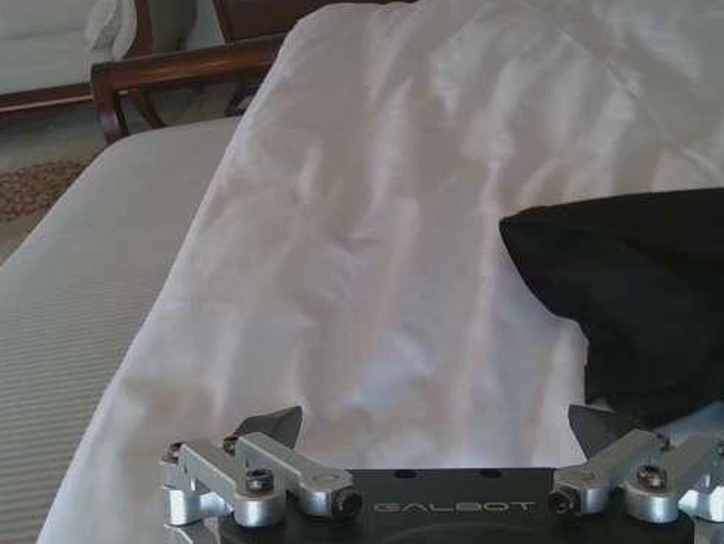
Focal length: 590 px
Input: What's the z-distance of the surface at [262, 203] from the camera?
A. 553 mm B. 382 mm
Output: A. 553 mm
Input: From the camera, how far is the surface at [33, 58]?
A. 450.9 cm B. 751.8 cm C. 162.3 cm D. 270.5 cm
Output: D. 270.5 cm
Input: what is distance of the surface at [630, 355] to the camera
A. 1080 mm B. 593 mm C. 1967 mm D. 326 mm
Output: D. 326 mm
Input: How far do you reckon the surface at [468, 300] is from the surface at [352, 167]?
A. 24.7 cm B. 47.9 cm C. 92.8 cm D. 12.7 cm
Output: A. 24.7 cm
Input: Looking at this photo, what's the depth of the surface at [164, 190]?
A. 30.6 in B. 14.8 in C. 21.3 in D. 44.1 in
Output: D. 44.1 in
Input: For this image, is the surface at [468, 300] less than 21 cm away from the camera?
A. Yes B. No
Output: B. No
